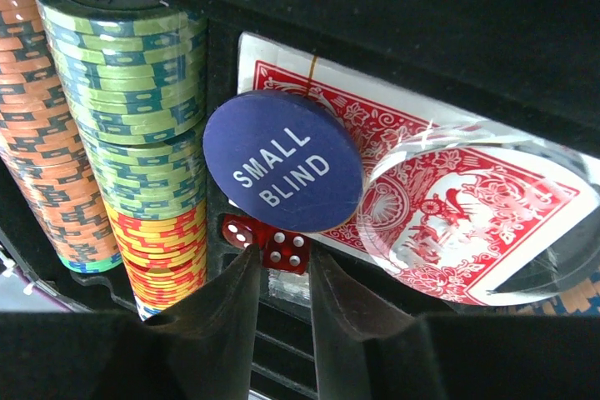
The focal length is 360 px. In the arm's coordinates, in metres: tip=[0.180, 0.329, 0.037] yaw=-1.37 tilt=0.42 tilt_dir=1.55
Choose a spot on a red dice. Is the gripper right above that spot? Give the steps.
Red dice: at (283, 245)
Going straight down, the gripper lands at: (283, 249)
Offset right in the picture ≈ 0.001 m
Offset up in the picture ≈ 0.007 m
Picture right, in the arm's axes = (cos(yaw), sin(yaw)) = (cos(-1.37), sin(-1.37)) = (0.199, -0.980)
Picture up, in the arm's axes = (-sin(yaw), cos(yaw)) = (0.980, 0.199)
Move = offset right × picture right + offset up × picture up = 0.001 × (0.199, -0.980) + 0.007 × (0.980, 0.199) = (0.007, 0.000) m
Goal = tip + move = (0.180, 0.329) + (0.007, 0.000) = (0.187, 0.329) m
Length of the move = √(0.007² + 0.000²) = 0.007 m
Lined up (within 0.02 m)? 0.007 < 0.02, so yes
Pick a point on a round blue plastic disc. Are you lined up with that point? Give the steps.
Round blue plastic disc: at (281, 152)
Going straight down, the gripper lands at: (283, 249)
Offset right in the picture ≈ 0.005 m
Offset up in the picture ≈ 0.061 m
Picture right, in the arm's axes = (cos(yaw), sin(yaw)) = (cos(-1.37), sin(-1.37)) = (0.199, -0.980)
Picture up, in the arm's axes = (-sin(yaw), cos(yaw)) = (0.980, 0.199)
Move = offset right × picture right + offset up × picture up = 0.005 × (0.199, -0.980) + 0.061 × (0.980, 0.199) = (0.061, 0.007) m
Goal = tip + move = (0.180, 0.329) + (0.061, 0.007) = (0.241, 0.336) m
Length of the move = √(0.061² + 0.007²) = 0.061 m
Lined up (within 0.02 m)? 0.061 ≥ 0.02, so no
